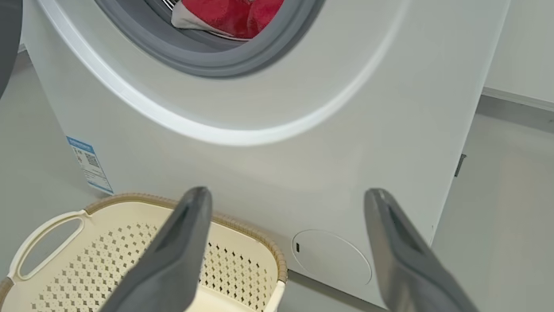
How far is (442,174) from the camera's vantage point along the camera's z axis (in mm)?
336

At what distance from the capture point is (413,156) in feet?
1.112

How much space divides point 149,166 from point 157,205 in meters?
0.079

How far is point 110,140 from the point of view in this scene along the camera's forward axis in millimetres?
554

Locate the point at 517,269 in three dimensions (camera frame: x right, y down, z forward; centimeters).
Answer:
(34.7, 16.5, 56.0)

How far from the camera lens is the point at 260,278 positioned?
0.460 meters

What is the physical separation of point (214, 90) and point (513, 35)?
0.634 metres

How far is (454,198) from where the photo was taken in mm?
674

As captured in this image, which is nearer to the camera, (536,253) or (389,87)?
(389,87)

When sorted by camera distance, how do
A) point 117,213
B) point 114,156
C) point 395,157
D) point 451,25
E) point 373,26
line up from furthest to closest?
1. point 114,156
2. point 117,213
3. point 395,157
4. point 373,26
5. point 451,25

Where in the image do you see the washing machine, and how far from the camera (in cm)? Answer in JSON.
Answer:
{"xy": [272, 148], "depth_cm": 41.0}

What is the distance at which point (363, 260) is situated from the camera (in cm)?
44.6

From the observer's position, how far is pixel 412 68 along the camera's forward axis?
0.296 meters

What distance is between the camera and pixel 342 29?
1.059ft

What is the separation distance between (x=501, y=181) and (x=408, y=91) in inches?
20.16

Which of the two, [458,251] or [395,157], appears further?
[458,251]

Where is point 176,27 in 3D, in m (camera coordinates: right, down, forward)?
(-0.123, -0.157, 0.478)

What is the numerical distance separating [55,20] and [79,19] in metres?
0.031
